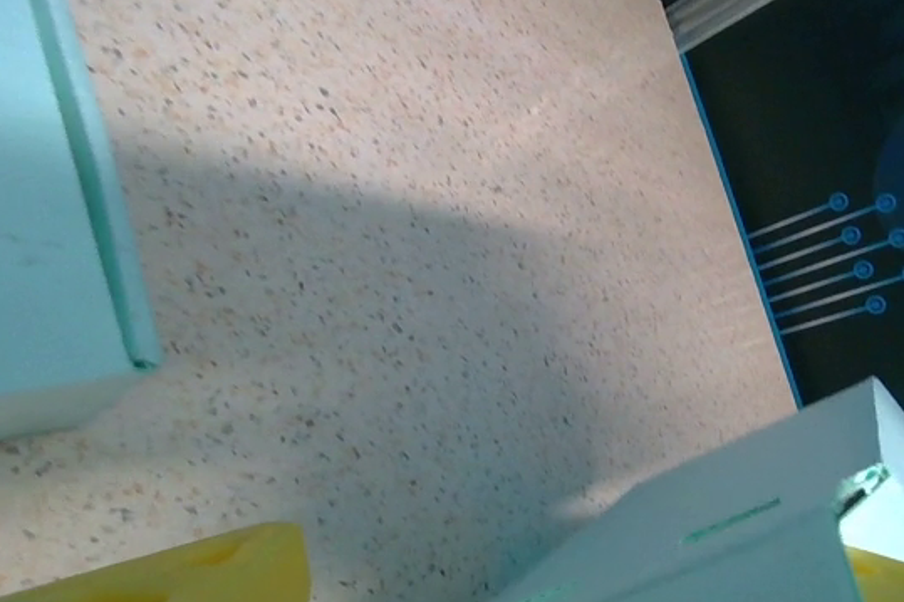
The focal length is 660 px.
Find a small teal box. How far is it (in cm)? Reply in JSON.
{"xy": [69, 334], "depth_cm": 13.6}
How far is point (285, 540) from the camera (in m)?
0.09
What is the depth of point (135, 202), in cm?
19.9
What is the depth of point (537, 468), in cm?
30.7
